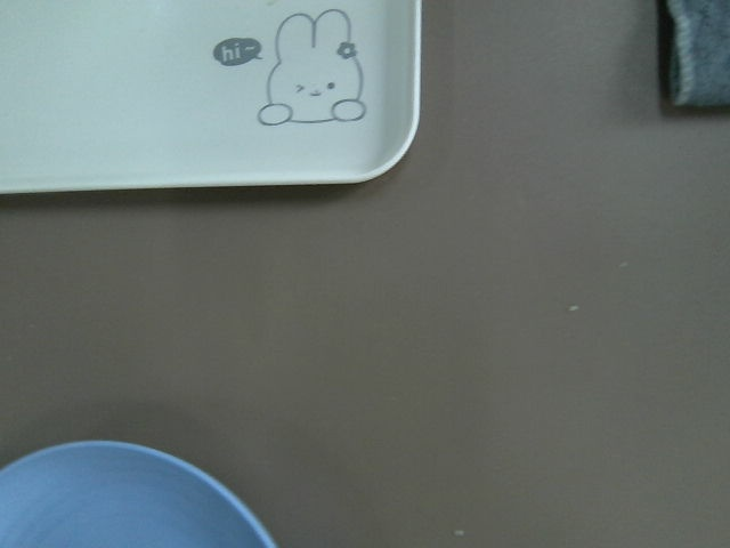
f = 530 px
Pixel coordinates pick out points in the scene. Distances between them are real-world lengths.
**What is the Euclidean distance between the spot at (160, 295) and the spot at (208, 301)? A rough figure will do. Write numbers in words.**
three centimetres

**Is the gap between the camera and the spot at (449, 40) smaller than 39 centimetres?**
yes

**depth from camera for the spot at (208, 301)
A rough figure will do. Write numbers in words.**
twenty-nine centimetres

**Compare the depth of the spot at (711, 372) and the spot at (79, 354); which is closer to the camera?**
the spot at (711, 372)

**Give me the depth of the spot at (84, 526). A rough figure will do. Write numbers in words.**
twenty-eight centimetres

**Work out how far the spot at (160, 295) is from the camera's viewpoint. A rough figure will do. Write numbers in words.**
thirty centimetres

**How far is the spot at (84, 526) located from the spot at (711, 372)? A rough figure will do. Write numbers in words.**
thirty-three centimetres

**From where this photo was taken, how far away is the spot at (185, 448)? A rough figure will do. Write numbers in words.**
twenty-nine centimetres

